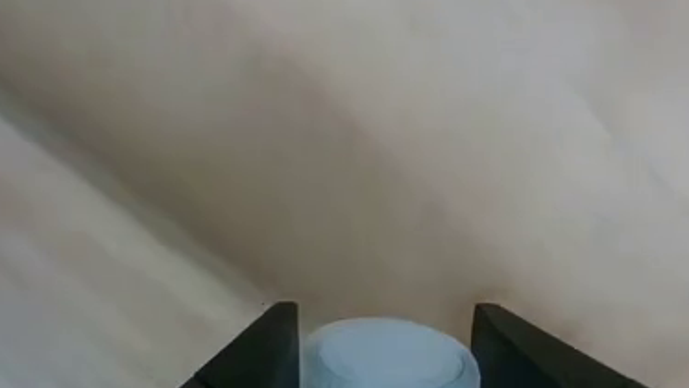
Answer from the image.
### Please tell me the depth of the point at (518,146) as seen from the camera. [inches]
~6.6 in

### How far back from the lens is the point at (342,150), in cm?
~16.5 cm

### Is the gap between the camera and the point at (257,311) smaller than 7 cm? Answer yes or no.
no

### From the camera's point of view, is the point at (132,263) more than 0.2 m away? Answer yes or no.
no

